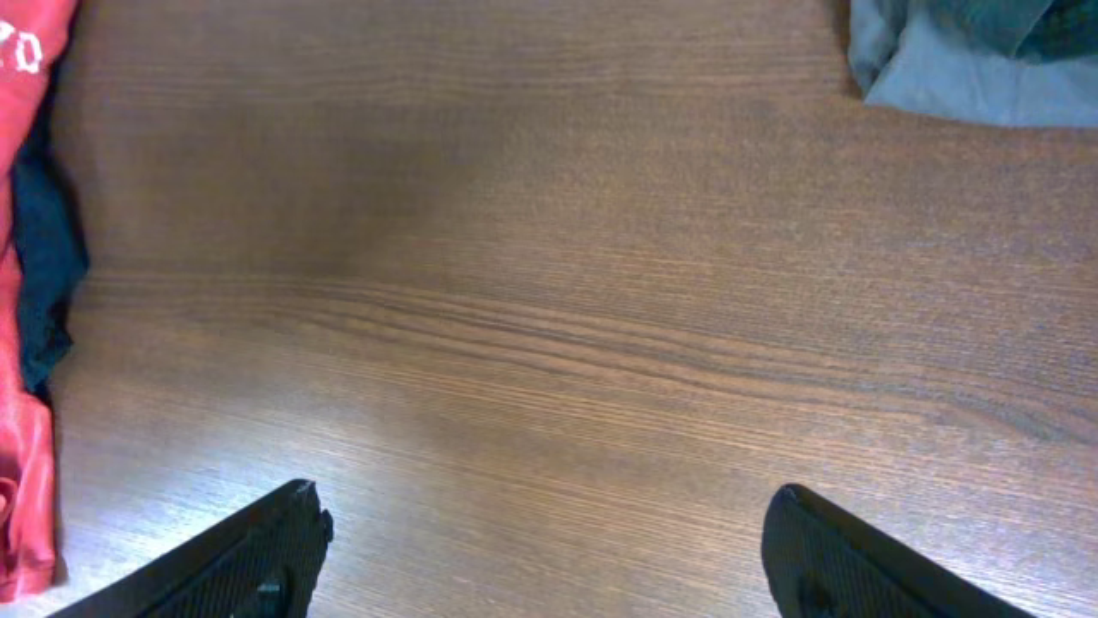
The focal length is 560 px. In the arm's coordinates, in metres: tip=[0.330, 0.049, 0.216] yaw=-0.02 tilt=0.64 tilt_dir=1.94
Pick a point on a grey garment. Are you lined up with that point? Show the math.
Grey garment: pixel (929, 71)
Where the gripper would land if lowered vertically: (656, 431)
Gap right in the picture: about 0.138 m
Gap up in the picture: about 0.176 m
Picture right, in the arm's axes = (cos(yaw), sin(yaw)) = (cos(-0.02), sin(-0.02)) = (1.000, -0.020)
Picture up, in the arm's axes = (-sin(yaw), cos(yaw)) = (0.020, 1.000)
Move = gap right * picture right + gap up * picture up = 0.138 * (1.000, -0.020) + 0.176 * (0.020, 1.000) = (0.142, 0.173) m
Goal = tip + move = (0.330, 0.049) + (0.142, 0.173) = (0.472, 0.222) m
Length of the move = sqrt(0.142^2 + 0.173^2) = 0.224 m
Lined up (within 0.02 m)? 0.224 >= 0.02, so no
